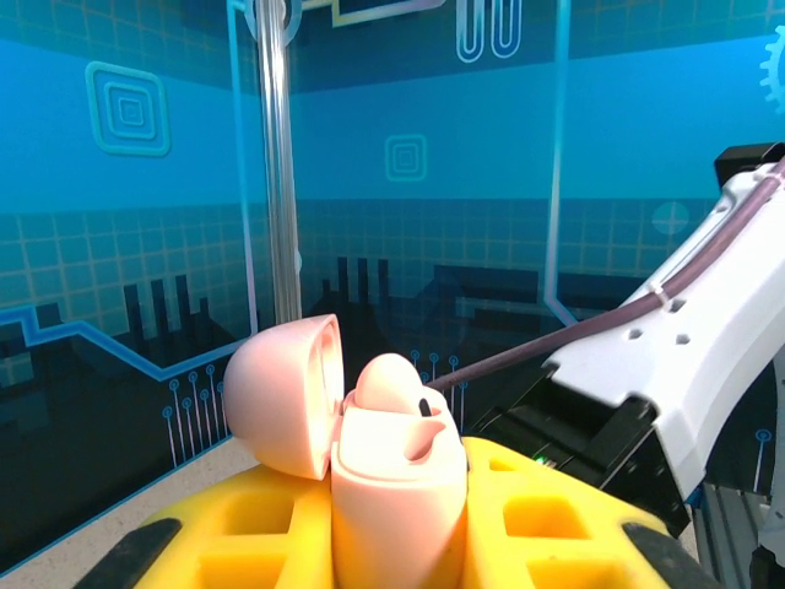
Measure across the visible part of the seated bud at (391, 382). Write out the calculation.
Actual size ≈ 1.2 cm
Edges: (358, 379), (423, 386)
Size in pixels = √((423 - 358)² + (386 - 379)²) = 65 px
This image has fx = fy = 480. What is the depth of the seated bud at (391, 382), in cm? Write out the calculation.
Depth = focal length × actual size / size in pixels = 480 × 1.2 / 65 = 8.9 cm
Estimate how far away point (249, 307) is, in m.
0.888
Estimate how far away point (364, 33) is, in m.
0.777
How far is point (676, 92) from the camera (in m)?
0.606
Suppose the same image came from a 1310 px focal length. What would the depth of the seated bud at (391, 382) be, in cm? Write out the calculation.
Depth = focal length × actual size / size in pixels = 1310 × 1.2 / 65 = 24.2 cm
